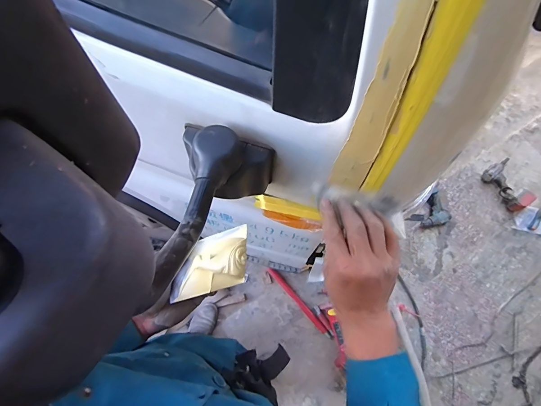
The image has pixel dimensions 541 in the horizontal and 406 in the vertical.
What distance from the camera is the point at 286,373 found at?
1426 millimetres

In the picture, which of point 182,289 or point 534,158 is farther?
point 534,158

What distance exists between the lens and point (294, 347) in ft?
4.733

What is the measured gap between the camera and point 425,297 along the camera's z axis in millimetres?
1517

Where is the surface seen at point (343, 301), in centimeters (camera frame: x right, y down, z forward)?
(9.2, 12.5, 39.0)

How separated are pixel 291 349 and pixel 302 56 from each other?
140.0cm

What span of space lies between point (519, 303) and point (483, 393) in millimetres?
472

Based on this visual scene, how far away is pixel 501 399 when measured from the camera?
139.4 cm

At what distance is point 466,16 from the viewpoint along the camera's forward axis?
9.06 inches

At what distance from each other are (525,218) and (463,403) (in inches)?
39.39

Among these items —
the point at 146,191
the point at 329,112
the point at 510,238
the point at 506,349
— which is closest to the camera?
the point at 329,112

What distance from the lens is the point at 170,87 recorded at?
0.553 metres

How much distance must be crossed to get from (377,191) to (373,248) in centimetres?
11.4

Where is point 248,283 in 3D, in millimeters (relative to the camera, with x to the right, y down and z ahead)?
(-110, 397, 1527)

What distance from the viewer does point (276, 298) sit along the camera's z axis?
4.989 ft

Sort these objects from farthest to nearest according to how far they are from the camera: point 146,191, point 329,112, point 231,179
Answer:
point 146,191
point 231,179
point 329,112

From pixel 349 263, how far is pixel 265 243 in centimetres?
61.3

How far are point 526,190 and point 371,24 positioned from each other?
1.936 metres

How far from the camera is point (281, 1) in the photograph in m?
0.255

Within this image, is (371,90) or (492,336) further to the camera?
(492,336)

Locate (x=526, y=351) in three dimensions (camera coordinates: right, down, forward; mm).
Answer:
(1221, 709, 1473)

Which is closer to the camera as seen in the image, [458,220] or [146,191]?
[146,191]

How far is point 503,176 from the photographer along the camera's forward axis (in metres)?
1.683
